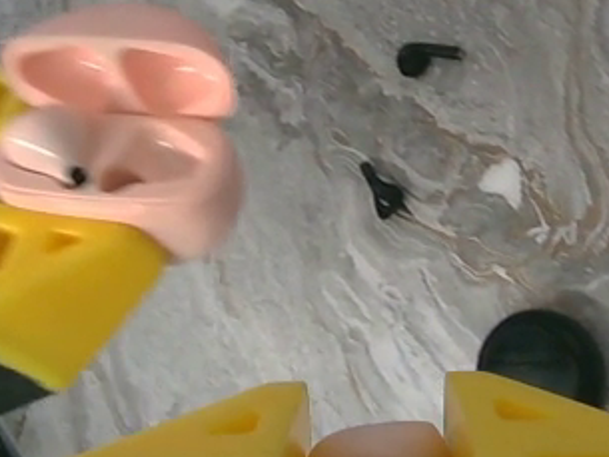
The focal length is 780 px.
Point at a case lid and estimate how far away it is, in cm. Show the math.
Location: (128, 56)
Edge pixels: (114, 112), (118, 5)
Span in pixels = √((118 - 114)² + (112 - 5)²) = 107 px
True span ≈ 2.2 cm
Distance = focal length × true span / span in pixels = 780 × 2.2 / 107 = 16.0 cm
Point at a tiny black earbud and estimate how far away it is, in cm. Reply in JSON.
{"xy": [416, 56], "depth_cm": 35.9}
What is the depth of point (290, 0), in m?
0.431
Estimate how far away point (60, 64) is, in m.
0.152
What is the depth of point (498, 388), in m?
0.085
